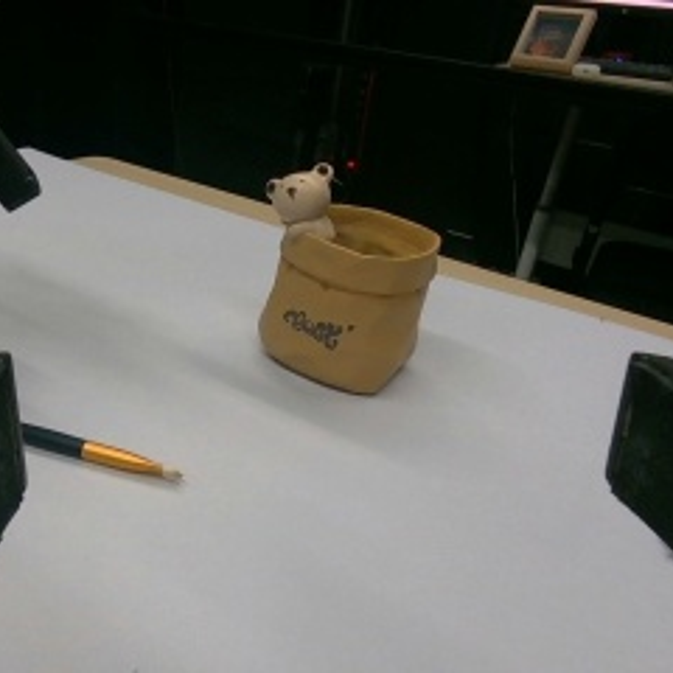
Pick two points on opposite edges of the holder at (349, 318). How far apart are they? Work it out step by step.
Real size: about 9.7 cm
Edges: (310, 376), (357, 208)
Apparent size = sqrt((357 - 310)^2 + (376 - 208)^2) = 174 px
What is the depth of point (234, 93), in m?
1.66
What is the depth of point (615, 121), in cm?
143.8
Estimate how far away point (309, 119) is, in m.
1.94
